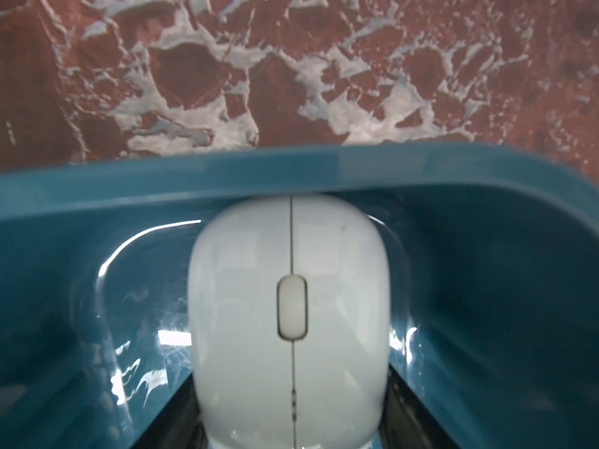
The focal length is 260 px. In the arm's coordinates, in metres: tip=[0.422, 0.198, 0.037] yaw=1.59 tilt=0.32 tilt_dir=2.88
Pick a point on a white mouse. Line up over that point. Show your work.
White mouse: at (289, 317)
Going straight down, the gripper lands at: (295, 374)
Gap right in the image ~ -0.004 m
Gap up in the image ~ 0.032 m
Image right, in the arm's axes = (cos(yaw), sin(yaw)) = (cos(1.59), sin(1.59)) = (-0.019, 1.000)
Image up, in the arm's axes = (-sin(yaw), cos(yaw)) = (-1.000, -0.019)
Move = gap right * image right + gap up * image up = -0.004 * (-0.019, 1.000) + 0.032 * (-1.000, -0.019) = (-0.032, -0.005) m
Goal = tip + move = (0.422, 0.198) + (-0.032, -0.005) = (0.390, 0.193) m
Length of the move = sqrt((-0.032)**2 + (-0.005)**2) = 0.032 m
Already lined up (within 0.02 m)? 0.032 >= 0.02, so no
